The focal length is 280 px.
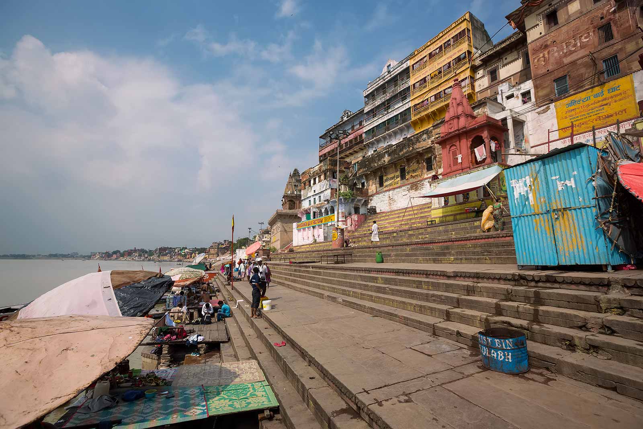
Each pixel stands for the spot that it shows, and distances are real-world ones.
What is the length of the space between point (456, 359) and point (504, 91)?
73.2 feet

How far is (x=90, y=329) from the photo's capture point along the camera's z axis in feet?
9.71

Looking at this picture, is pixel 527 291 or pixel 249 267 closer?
pixel 527 291

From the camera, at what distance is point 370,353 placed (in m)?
4.29

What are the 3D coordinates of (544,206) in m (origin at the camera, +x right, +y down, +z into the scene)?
(4.22, -0.15, 5.26)

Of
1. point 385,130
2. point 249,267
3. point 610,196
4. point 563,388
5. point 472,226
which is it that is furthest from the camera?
point 385,130

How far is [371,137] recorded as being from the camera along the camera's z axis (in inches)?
1352

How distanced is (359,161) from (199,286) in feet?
72.0

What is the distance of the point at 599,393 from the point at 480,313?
2.04 meters

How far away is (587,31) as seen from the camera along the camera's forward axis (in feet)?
53.4

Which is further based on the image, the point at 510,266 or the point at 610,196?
the point at 510,266

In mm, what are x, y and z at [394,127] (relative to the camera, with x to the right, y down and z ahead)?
(8172, -9825, 31328)

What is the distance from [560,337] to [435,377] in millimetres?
1784

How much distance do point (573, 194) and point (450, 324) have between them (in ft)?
10.2

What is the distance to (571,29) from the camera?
16984 millimetres

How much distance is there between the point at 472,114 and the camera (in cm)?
1791

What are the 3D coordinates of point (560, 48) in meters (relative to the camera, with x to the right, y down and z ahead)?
(14.93, -10.36, 17.41)

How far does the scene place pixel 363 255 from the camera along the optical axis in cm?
1469

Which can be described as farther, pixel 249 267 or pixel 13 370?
pixel 249 267

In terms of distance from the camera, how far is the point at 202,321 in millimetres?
9656

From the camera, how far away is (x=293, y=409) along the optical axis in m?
3.57

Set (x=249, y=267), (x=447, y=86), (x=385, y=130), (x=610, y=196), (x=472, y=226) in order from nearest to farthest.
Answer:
1. (x=610, y=196)
2. (x=472, y=226)
3. (x=249, y=267)
4. (x=447, y=86)
5. (x=385, y=130)

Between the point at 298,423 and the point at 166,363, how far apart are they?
5517mm
